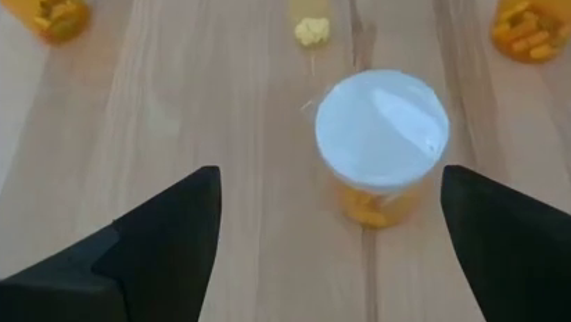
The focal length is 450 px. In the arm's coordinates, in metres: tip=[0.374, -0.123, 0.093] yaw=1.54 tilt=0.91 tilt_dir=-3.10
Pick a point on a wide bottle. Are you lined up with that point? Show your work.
Wide bottle: at (381, 139)
Where the gripper would land if lowered straight down: (338, 275)
Error right in the image ~ 0.016 m
Error up in the image ~ 0.030 m
Image right, in the arm's axes = (cos(yaw), sin(yaw)) = (cos(1.54), sin(1.54)) = (0.031, 1.000)
Image up, in the arm's axes = (-sin(yaw), cos(yaw)) = (-1.000, 0.031)
Move = error right * image right + error up * image up = 0.016 * (0.031, 1.000) + 0.030 * (-1.000, 0.031) = (-0.030, 0.017) m
New position = tip + move = (0.374, -0.123) + (-0.030, 0.017) = (0.344, -0.106) m
Distance to move = sqrt((-0.030)**2 + 0.017**2) = 0.034 m
Lined up (within 0.02 m)? 0.034 >= 0.02, so no
